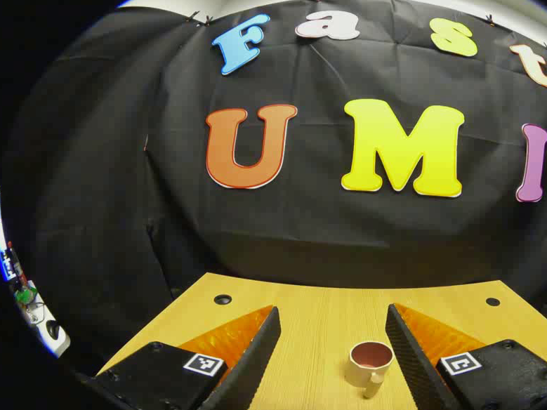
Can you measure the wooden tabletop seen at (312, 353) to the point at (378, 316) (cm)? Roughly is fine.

21

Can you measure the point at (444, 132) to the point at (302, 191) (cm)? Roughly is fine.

46

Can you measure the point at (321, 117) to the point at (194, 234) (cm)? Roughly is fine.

57

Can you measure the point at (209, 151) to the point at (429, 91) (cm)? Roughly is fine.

71

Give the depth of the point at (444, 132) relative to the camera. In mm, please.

463

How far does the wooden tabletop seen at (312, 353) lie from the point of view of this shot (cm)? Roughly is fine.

35

